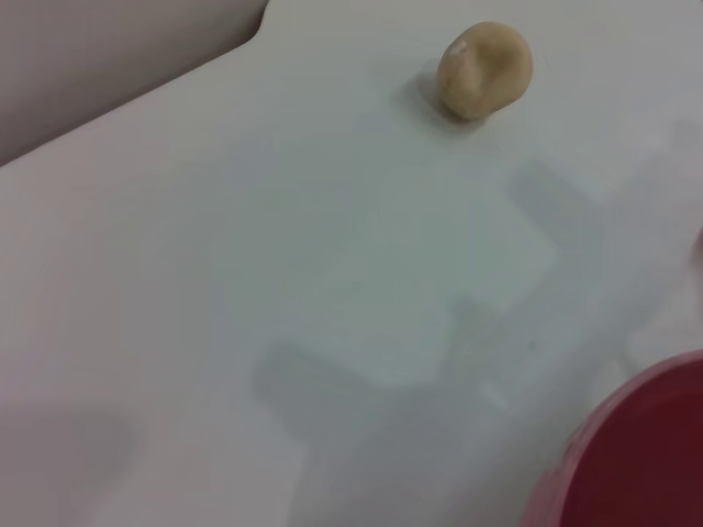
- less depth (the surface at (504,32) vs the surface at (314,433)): the surface at (314,433)
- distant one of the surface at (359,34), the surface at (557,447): the surface at (359,34)
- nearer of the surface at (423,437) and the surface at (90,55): the surface at (423,437)
